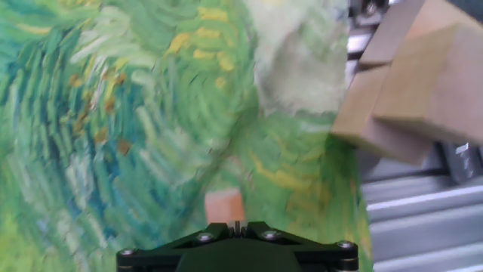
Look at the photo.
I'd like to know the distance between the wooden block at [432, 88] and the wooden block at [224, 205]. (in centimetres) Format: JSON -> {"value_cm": 17.8}
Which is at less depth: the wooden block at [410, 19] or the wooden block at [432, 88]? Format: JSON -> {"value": "wooden block at [432, 88]"}
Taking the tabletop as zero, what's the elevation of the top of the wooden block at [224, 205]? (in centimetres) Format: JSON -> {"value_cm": 3.0}
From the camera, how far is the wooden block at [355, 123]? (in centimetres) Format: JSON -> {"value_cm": 28.4}
